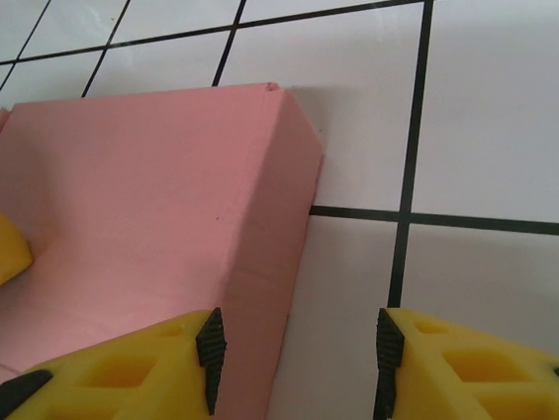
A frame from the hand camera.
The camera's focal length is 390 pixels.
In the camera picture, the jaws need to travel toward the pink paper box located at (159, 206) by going up.
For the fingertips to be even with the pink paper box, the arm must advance 4 centimetres.
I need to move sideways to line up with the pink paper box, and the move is 4 centimetres left.
